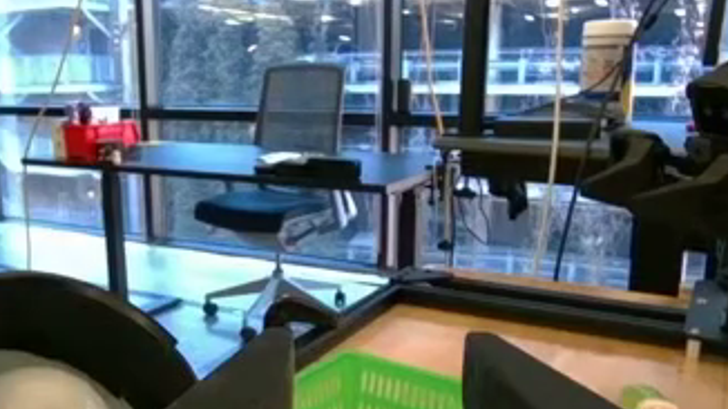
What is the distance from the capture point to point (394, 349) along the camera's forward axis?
0.71 m

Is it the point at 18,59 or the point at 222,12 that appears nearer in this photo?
the point at 222,12

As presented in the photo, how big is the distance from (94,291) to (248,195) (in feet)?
9.52

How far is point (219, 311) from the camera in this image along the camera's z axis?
3303 millimetres

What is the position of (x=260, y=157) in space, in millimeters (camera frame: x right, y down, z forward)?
(-373, -164, 2555)

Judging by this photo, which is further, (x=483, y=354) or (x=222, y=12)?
(x=222, y=12)

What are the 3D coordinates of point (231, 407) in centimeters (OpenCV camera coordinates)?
(-1.4, 2.2, 7.6)

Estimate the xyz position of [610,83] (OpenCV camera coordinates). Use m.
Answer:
(0.501, -0.245, 1.534)

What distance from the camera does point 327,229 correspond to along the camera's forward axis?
3193 mm

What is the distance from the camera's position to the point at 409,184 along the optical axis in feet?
7.18

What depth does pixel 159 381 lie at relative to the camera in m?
0.28

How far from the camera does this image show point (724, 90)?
547 millimetres

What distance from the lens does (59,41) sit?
4.36 meters

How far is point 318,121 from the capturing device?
324.6 cm

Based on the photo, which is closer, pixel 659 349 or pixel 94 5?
pixel 659 349

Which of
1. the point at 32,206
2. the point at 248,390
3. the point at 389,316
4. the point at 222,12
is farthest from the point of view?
the point at 32,206

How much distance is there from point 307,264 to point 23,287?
3361 mm

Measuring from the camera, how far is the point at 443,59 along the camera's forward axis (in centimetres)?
350.0

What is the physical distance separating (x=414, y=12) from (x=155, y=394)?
3.40m

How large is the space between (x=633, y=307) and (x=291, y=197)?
2331 millimetres

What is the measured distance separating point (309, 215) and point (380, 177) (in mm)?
826

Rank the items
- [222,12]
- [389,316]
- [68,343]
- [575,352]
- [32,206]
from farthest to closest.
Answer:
[32,206]
[222,12]
[389,316]
[575,352]
[68,343]

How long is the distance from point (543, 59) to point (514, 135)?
207.3cm
